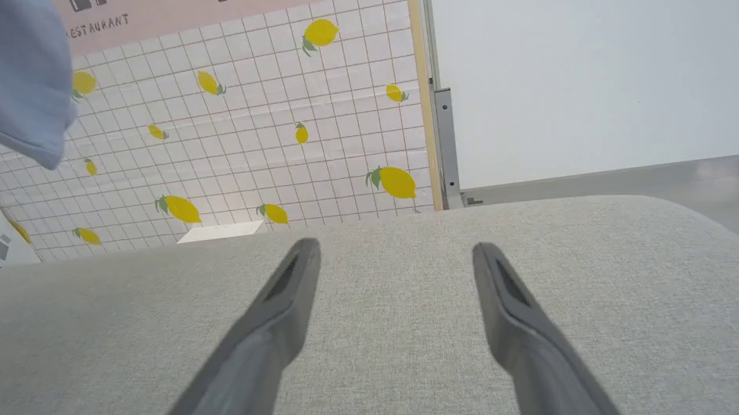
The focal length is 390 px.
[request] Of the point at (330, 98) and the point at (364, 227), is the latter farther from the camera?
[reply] No.
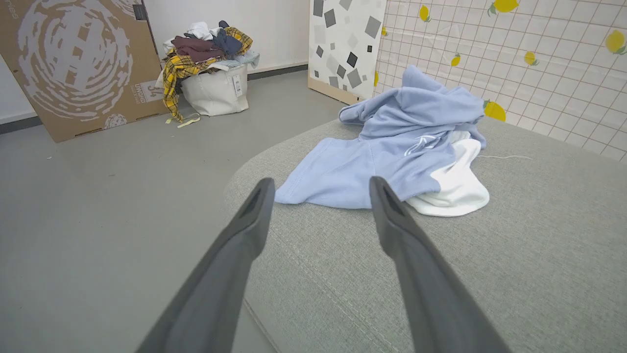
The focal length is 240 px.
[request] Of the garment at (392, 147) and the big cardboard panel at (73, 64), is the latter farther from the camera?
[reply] Yes.
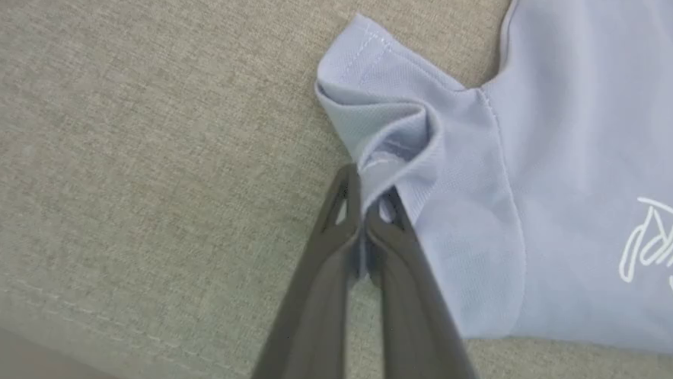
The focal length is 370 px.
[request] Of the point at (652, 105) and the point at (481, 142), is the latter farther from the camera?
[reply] No.
